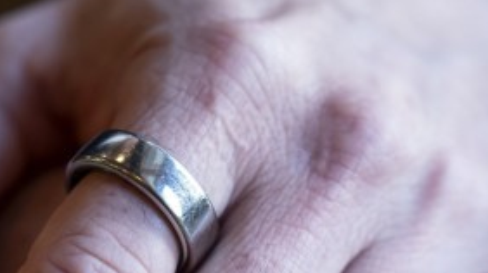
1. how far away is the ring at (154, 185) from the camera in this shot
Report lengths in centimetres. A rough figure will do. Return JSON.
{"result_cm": 26}
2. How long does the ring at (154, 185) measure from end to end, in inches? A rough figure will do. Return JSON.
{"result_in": 1}
